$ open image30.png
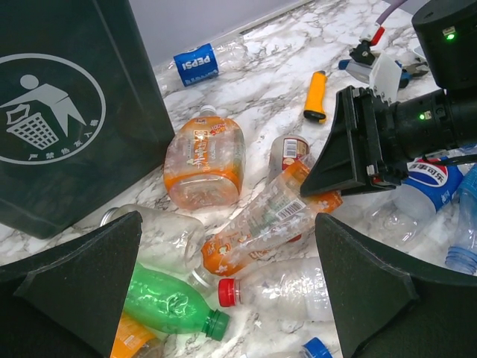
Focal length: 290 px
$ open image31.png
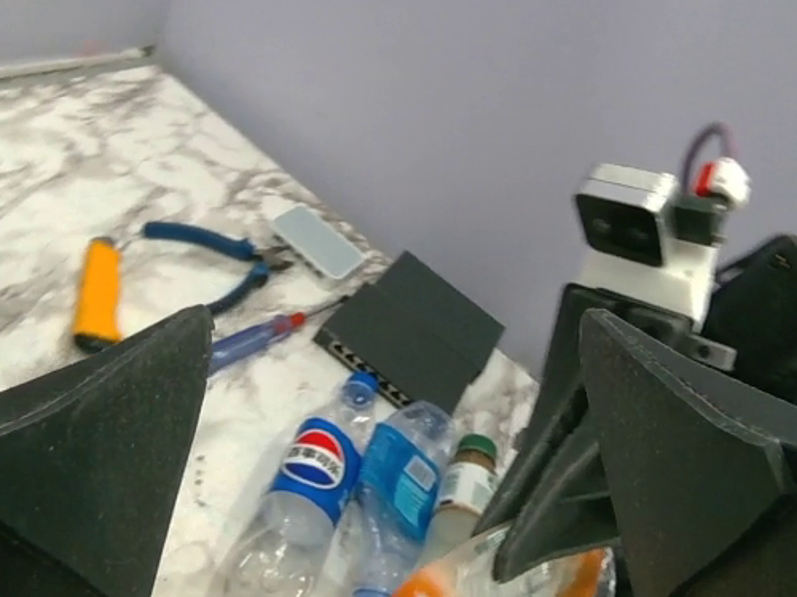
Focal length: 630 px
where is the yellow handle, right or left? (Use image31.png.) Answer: Left
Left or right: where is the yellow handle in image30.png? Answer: Right
